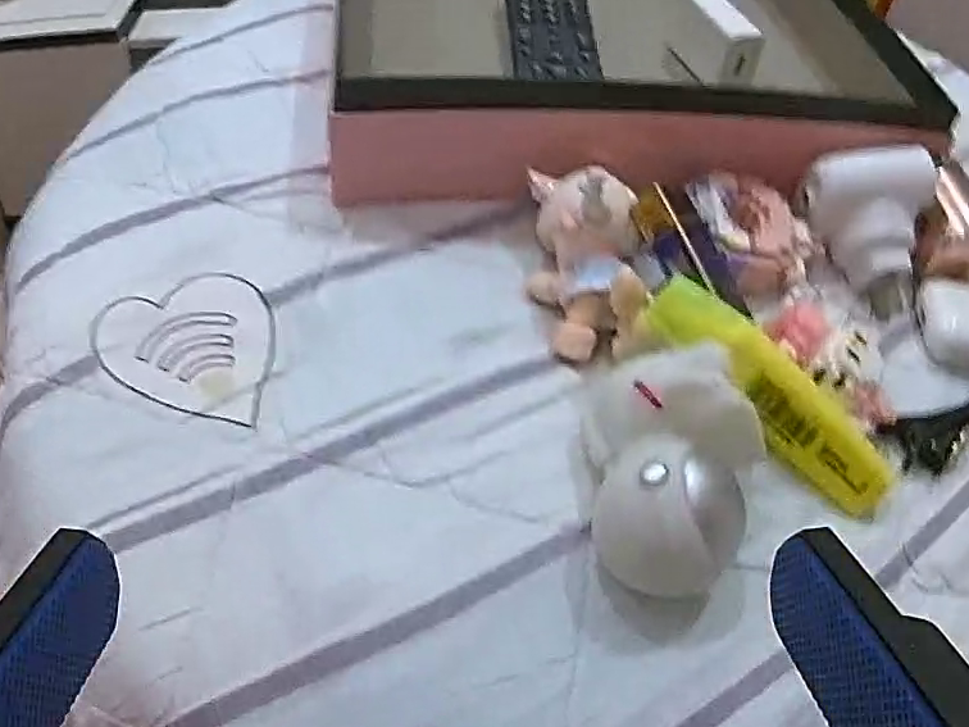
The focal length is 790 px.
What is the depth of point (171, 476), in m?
0.23
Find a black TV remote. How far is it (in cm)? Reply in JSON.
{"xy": [553, 40], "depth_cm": 37.3}
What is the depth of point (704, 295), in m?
0.25
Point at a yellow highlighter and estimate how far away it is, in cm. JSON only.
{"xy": [809, 427], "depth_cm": 23.6}
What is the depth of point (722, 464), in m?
0.21
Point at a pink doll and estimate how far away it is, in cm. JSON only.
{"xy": [587, 231], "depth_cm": 28.0}
